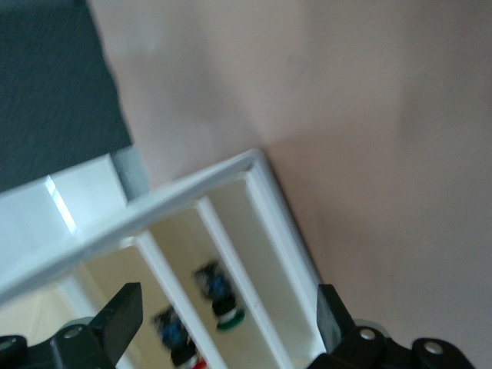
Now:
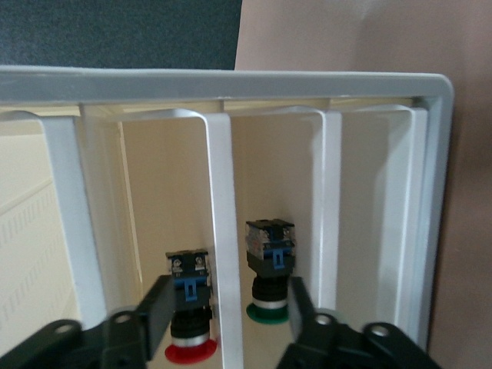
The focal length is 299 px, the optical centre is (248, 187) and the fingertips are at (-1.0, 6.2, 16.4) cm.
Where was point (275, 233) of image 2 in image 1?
[210, 271]
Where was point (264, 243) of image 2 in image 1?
[205, 280]
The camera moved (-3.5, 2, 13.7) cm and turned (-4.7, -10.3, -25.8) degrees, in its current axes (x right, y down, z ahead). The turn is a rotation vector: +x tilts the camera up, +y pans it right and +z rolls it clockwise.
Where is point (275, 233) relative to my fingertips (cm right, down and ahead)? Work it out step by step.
In image 1: (210, 271)
Lens distortion: small
Without the rotation = (210, 271) rotated by (4.7, 10.3, 25.8) degrees = (236, 232)
Disparity in x = 236 - 275 = -39 px
Pixels from centre = 236 - 248 = -12 px
Depth = (focal length * move right - pixels from centre * move ahead) / disparity = (299 * (-3.5) - (-12) * 13.7) / (-39) = (-1046.5 - (-164.4)) / (-39) = -882.1 / (-39) = 22.6 cm
Right of the camera = (x - centre x) * depth / focal length = (275 - 248) * 22.6 / 299 = 2.0 cm
Down from the camera = (y - centre y) * depth / focal length = (233 - 187) * 22.6 / 299 = 3.5 cm
From the fingertips = (right, down, depth) - fingertips = (2.0, 3.5, 22.6) - (-1.0, 6.2, 16.4) = (3.0, -2.7, 6.2) cm
Between the fingers? no
